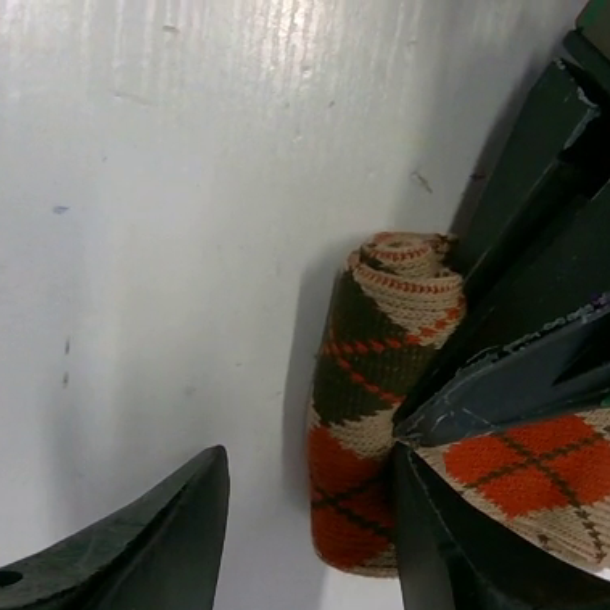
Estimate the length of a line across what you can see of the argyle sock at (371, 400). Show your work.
True size ≈ 8.1 cm
Edge pixels: (328, 562), (417, 234)
Size in pixels = sqrt((417 - 328)^2 + (562 - 234)^2) = 340 px
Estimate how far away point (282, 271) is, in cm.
14.5
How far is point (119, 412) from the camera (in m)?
0.146
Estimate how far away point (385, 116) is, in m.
0.140
